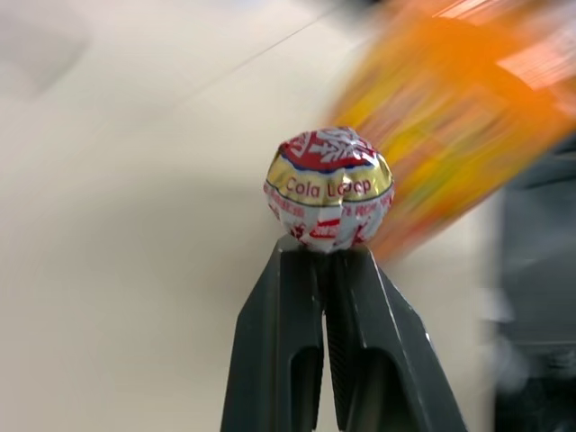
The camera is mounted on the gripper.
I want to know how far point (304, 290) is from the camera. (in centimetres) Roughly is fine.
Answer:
That's 7 cm.
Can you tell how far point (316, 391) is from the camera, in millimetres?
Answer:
Roughly 67 mm from the viewpoint.
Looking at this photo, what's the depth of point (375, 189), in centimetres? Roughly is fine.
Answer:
8 cm from the camera.
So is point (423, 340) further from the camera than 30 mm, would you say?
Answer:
yep
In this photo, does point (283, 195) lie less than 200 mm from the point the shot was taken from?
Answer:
yep
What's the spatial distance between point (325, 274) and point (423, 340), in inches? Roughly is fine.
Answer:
Straight line: 1 in.
